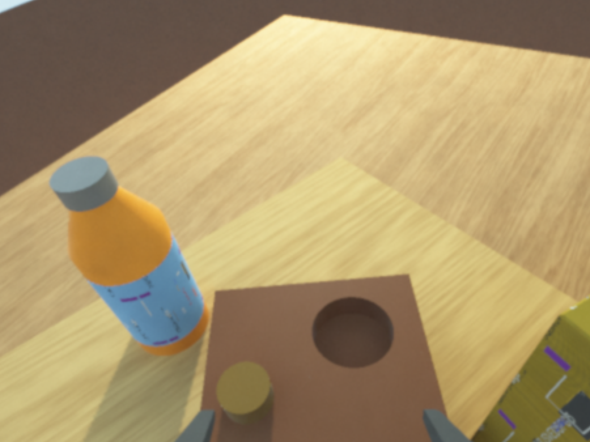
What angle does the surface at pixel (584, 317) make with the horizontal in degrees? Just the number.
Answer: 0
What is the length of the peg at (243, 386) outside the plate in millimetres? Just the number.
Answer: 15
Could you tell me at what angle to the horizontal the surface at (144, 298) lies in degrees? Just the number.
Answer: 90
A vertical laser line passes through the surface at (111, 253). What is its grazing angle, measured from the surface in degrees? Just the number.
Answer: 29
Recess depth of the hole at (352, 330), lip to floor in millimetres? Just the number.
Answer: 19
